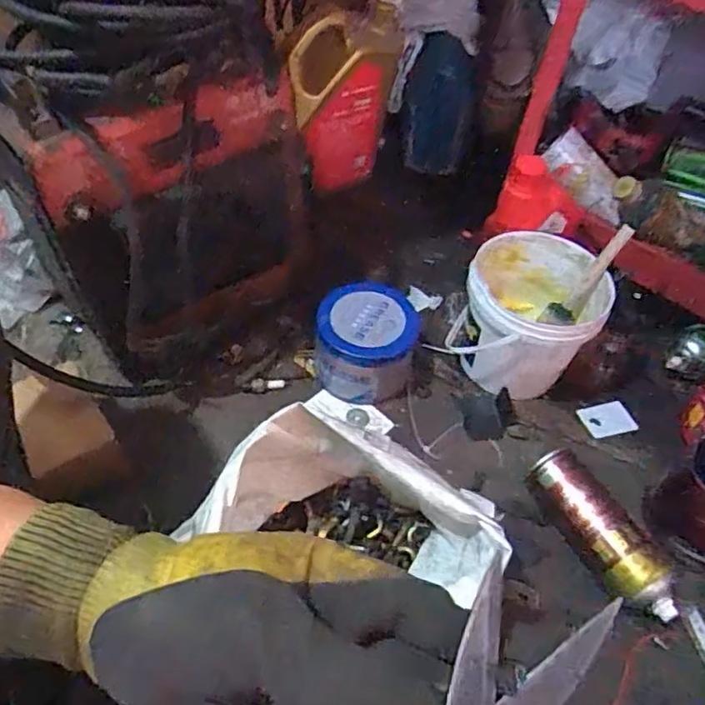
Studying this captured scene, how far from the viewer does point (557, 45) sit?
0.851 m

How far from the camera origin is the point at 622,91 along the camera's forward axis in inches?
36.21

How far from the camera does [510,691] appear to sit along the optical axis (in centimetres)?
22.3

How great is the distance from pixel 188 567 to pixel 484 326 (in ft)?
1.816

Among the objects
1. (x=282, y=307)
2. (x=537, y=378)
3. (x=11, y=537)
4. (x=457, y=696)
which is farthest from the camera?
(x=282, y=307)

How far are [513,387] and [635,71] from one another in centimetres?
49.8

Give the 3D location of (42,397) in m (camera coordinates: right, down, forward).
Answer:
(-0.333, 0.049, 0.661)

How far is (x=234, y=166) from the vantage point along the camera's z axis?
657 mm

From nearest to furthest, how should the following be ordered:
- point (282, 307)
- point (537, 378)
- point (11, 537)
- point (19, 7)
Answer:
point (11, 537), point (19, 7), point (537, 378), point (282, 307)

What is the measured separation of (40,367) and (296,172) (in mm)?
360

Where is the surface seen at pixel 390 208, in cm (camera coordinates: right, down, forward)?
(6.6, -25.1, 107.5)

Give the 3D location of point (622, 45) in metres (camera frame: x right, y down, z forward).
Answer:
(0.361, -0.410, 0.821)

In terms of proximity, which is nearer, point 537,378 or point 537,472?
point 537,472

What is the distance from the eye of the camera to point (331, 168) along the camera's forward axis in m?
1.025

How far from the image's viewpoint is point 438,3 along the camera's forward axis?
87.7 centimetres

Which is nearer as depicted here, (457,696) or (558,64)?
(457,696)

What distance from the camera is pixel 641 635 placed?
0.611 metres

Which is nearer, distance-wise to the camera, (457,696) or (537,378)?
(457,696)

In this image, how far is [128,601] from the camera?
8.97 inches

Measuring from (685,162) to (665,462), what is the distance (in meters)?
0.447

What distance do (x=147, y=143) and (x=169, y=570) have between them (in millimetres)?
474

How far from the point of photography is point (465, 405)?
77.9 cm

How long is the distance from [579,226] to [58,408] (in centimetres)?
68.6
